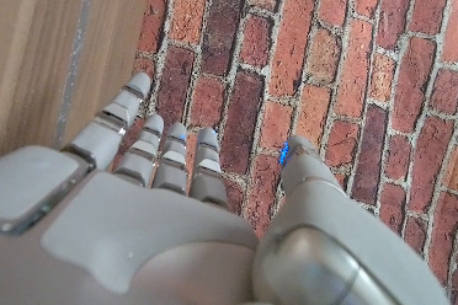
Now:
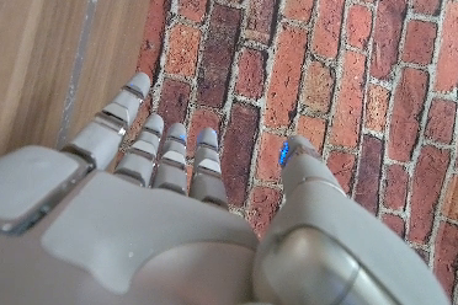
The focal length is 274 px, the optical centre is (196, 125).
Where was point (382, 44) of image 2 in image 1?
[390, 13]
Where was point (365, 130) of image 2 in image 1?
[369, 101]
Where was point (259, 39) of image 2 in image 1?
[265, 6]
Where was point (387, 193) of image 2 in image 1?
[389, 163]
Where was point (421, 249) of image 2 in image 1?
[420, 218]
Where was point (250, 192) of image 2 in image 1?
[253, 160]
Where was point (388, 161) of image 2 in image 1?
[391, 132]
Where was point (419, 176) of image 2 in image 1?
[421, 147]
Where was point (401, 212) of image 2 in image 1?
[403, 182]
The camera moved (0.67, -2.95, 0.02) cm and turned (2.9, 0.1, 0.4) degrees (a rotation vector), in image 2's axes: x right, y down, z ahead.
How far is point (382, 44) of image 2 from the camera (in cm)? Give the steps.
In image 1: (390, 13)
Lens distortion: small, but non-square pixels can throw off triangulation
Estimated depth ≈ 56.1 cm
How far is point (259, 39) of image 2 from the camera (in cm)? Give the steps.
In image 1: (265, 6)
Lens distortion: small, but non-square pixels can throw off triangulation
Estimated depth ≈ 52.7 cm
